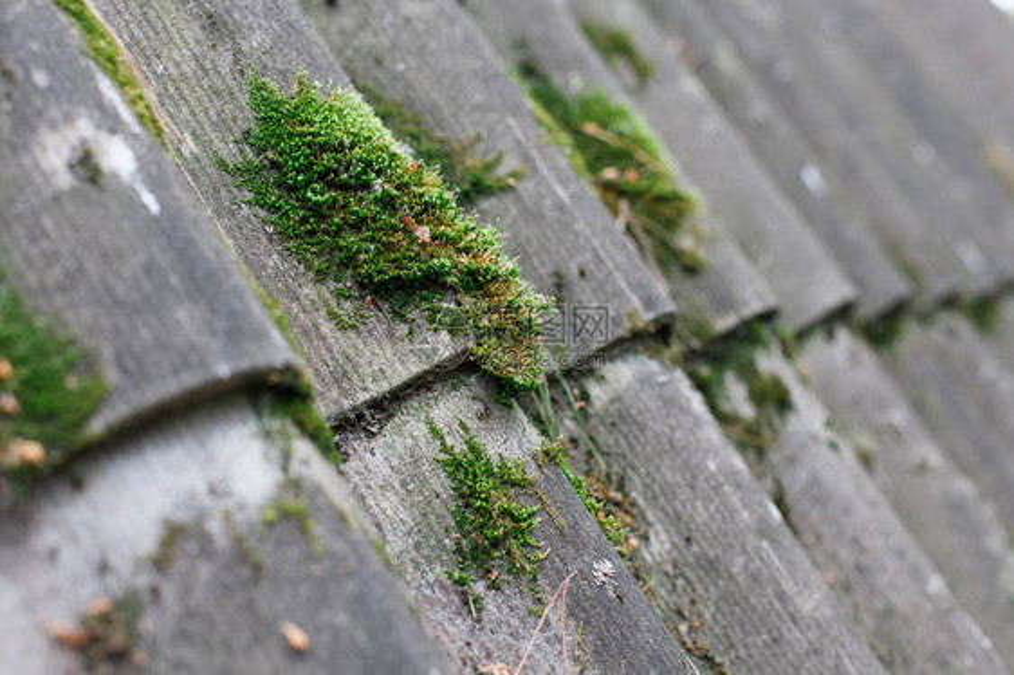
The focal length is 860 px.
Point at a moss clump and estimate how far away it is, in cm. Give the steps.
Position in the image: (383, 222)
Endpoints: (249, 100), (542, 360)
Size in the image = sqrt((542 - 249)^2 + (360 - 100)^2) = 392 px
True size ≈ 14.0 cm
Depth = focal length * true size / size in the image = 860 * 14.0 / 392 = 30.7 cm
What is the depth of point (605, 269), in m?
0.369
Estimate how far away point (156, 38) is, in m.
0.310
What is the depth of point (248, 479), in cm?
25.0
